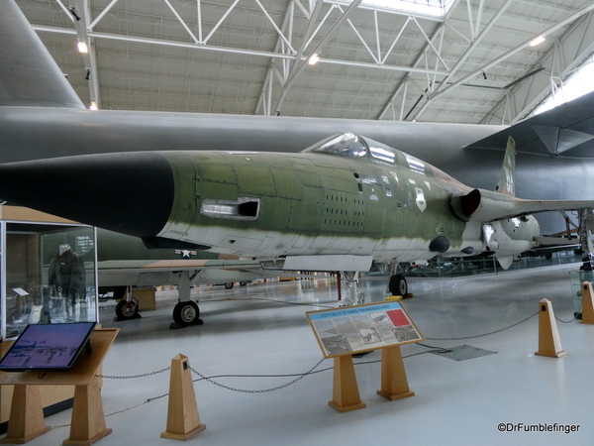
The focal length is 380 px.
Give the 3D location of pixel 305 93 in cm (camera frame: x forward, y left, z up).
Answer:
(2327, -52, 795)

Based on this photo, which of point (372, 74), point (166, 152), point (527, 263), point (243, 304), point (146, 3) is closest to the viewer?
point (166, 152)

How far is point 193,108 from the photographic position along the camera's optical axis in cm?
2328

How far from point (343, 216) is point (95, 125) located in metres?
6.95

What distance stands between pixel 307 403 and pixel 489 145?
10296 mm

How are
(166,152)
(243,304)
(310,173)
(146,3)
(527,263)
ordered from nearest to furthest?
(166,152)
(310,173)
(243,304)
(146,3)
(527,263)

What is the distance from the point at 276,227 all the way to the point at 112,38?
12.0 meters

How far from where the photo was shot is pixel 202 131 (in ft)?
29.8

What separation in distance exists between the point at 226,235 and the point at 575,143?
479 inches

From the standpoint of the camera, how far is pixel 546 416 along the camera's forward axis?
9.34 feet

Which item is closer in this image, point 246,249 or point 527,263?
point 246,249

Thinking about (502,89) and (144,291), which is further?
(502,89)

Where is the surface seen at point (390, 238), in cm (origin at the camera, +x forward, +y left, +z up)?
(472, -117, -19)

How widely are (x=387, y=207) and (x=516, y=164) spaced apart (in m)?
9.19

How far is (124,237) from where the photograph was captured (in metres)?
9.44

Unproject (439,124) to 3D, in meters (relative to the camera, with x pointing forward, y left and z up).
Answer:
(11.67, -4.39, 3.04)

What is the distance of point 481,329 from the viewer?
6.09 m

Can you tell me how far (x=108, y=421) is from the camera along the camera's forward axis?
3.39 metres

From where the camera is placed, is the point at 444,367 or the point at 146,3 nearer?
the point at 444,367

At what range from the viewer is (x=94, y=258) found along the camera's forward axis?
15.4 ft

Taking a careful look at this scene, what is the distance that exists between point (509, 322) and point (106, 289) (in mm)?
11992

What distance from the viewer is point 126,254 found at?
31.0ft

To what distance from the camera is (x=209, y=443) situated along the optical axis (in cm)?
276
